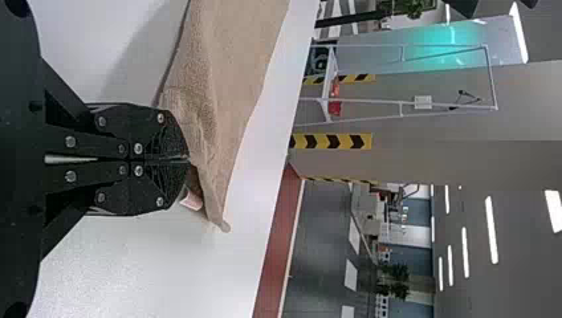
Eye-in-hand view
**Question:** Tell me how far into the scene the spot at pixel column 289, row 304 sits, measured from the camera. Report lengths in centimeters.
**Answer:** 296.1 cm.

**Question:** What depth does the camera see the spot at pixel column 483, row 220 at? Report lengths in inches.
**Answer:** 237.6 in.

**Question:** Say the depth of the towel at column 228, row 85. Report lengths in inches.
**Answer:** 13.8 in.

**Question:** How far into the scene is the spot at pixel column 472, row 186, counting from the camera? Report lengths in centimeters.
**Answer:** 250.0 cm.

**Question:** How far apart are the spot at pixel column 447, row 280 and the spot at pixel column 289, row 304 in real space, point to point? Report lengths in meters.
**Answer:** 8.850 m.

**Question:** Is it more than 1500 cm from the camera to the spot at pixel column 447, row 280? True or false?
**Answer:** False.

